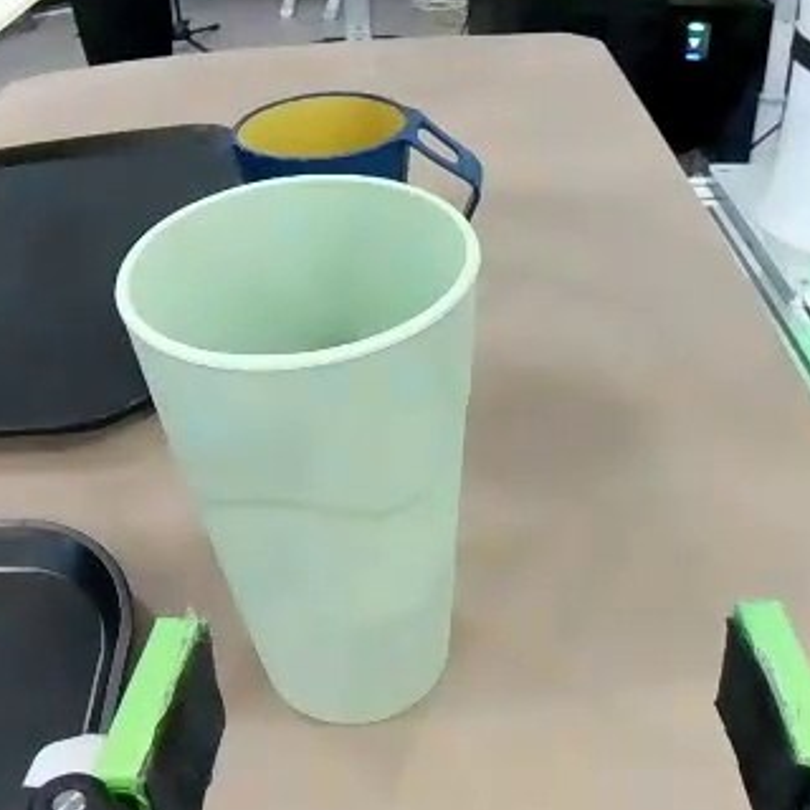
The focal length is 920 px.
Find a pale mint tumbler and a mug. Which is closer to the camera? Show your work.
Pale mint tumbler: pixel (299, 312), depth ≈ 26.4 cm
Mug: pixel (315, 125), depth ≈ 41.8 cm
Depths: 26.4 < 41.8
Closer to the camera: pale mint tumbler
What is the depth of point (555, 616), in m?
0.325
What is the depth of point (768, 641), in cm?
11.9
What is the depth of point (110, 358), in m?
0.445
